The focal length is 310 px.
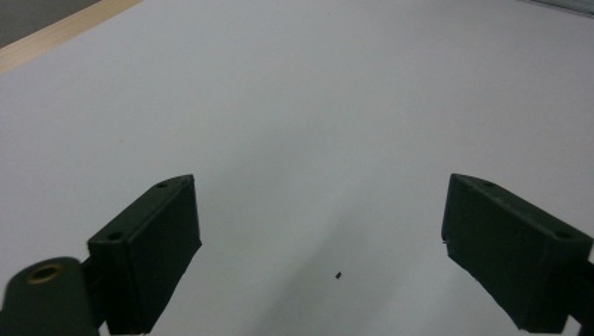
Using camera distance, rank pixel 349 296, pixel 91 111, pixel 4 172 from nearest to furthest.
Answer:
pixel 349 296
pixel 4 172
pixel 91 111

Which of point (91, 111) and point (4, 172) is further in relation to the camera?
point (91, 111)

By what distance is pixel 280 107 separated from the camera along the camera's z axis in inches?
9.04

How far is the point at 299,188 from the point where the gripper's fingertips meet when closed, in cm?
7.5

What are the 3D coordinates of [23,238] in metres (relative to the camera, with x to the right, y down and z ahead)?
(-0.158, 0.041, 0.174)

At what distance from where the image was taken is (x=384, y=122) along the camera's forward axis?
21.6 centimetres

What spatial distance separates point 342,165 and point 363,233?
0.047 metres

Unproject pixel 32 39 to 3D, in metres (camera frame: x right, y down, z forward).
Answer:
(-0.293, -0.143, 0.335)

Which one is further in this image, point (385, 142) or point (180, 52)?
point (180, 52)

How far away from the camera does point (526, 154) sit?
193mm

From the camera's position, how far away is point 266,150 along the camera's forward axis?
8.10 inches

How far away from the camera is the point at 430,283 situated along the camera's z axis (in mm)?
151

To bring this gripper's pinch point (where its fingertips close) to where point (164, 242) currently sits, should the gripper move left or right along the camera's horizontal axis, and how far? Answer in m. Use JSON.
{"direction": "left", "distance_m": 0.043}

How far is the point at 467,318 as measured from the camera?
0.141 metres

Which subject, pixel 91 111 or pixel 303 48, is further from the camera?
pixel 303 48

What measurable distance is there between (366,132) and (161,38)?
0.722 ft

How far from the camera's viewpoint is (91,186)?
19.4cm

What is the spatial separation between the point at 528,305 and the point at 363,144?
14.5cm

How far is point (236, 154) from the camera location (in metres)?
0.205

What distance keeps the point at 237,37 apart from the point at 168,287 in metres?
0.262

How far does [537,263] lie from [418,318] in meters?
0.092

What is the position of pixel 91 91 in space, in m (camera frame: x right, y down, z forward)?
(-0.170, -0.064, 0.250)

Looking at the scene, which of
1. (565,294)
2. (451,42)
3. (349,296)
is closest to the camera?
(565,294)

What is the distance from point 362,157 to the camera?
0.199 m

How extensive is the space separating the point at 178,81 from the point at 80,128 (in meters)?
0.081

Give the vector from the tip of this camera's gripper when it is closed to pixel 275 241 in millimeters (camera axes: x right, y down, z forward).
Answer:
(-22, 33, 55)

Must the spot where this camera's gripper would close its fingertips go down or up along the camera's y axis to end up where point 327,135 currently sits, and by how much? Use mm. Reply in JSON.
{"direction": "up", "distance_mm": 31}
